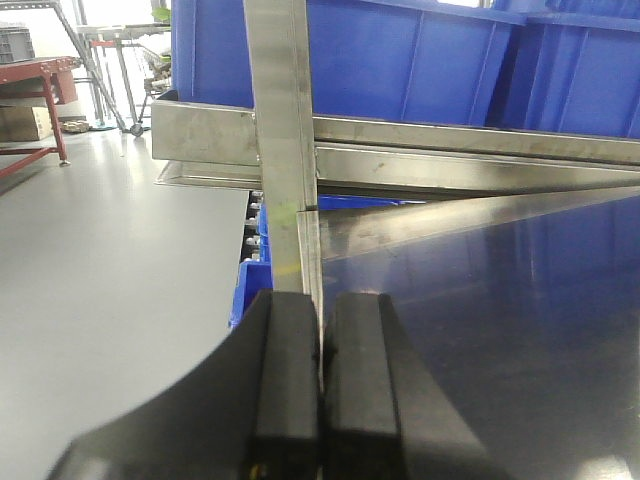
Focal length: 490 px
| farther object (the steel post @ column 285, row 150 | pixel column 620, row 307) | The steel post @ column 285, row 150 |
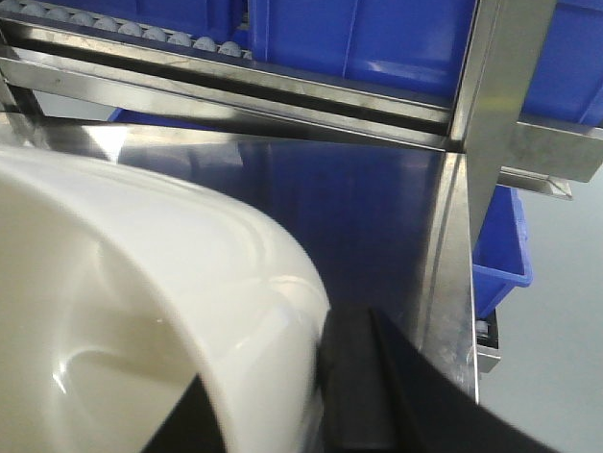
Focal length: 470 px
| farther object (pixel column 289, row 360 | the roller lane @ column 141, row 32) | The roller lane @ column 141, row 32 |
